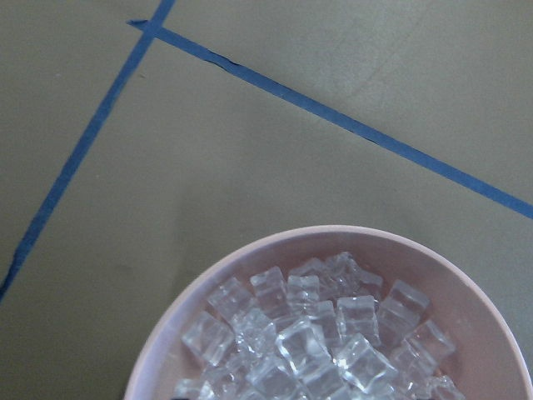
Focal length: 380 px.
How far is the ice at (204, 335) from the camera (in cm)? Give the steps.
True size ~ 2.6 cm
Edges: (191, 325), (225, 350)
Size in the image = sqrt((225 - 191)**2 + (350 - 325)**2) = 42 px
Distance = focal length * true size / size in the image = 380 * 2.6 / 42 = 23.5 cm
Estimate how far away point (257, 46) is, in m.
0.305
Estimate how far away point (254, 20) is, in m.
0.307
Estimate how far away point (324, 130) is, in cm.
30.1
